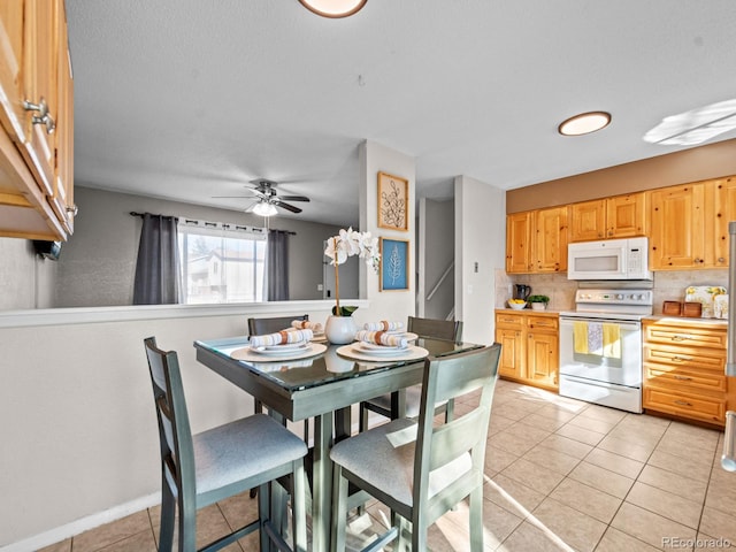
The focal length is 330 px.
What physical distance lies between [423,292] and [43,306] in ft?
13.7

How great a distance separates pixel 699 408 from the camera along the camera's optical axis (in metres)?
2.76

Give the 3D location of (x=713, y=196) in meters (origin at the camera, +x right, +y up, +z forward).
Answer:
(3.04, 0.70, 2.93)

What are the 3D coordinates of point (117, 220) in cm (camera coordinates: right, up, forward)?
(-330, 74, 441)

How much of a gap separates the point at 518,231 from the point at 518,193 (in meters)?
0.49

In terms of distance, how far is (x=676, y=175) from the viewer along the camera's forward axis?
3.13 metres

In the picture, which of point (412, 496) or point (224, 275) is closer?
point (412, 496)

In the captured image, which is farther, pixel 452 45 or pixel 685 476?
pixel 685 476

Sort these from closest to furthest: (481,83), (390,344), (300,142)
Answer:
1. (390,344)
2. (481,83)
3. (300,142)

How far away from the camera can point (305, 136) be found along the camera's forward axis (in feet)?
9.13

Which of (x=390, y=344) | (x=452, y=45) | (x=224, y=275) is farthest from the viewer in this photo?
(x=224, y=275)

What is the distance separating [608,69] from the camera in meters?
1.89

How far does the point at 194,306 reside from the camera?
76.9 inches

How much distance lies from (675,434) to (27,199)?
404 cm

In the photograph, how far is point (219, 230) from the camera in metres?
5.29

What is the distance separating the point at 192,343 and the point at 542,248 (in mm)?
3850

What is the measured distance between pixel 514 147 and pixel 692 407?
267 centimetres

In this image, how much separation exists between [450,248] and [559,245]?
1.49 metres

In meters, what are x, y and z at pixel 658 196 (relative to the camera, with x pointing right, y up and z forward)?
(2.81, 0.77, 3.24)

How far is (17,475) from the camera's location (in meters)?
1.49

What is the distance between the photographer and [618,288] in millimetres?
3602

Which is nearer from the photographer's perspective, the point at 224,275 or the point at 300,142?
the point at 300,142

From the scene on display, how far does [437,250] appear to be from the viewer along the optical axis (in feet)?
16.4
